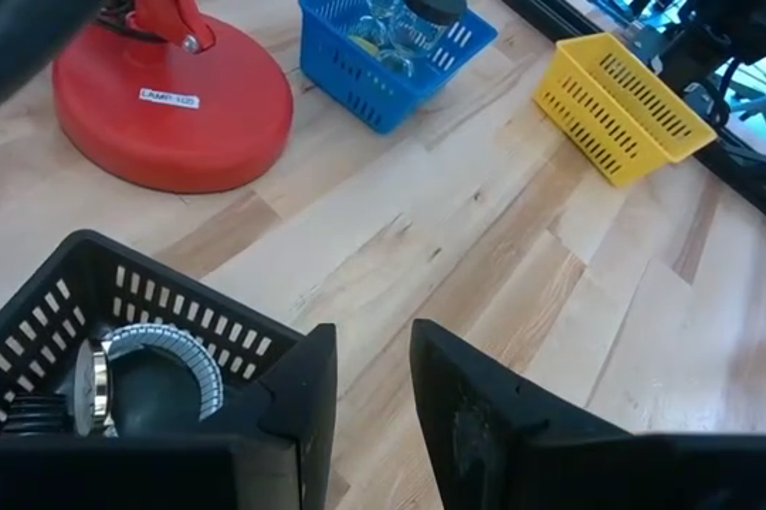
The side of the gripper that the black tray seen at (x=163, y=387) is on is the left.
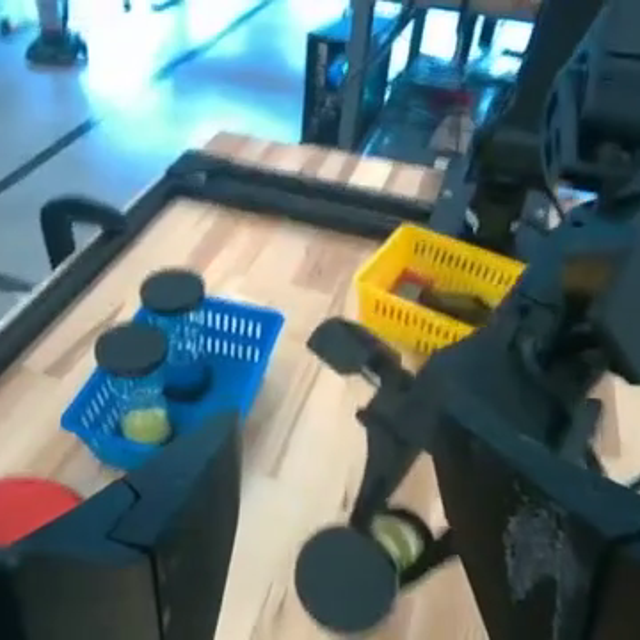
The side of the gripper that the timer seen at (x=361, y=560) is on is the right.
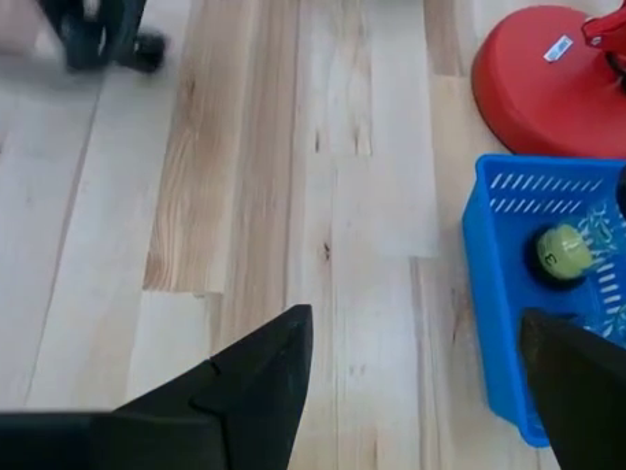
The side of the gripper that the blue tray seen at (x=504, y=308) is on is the right.
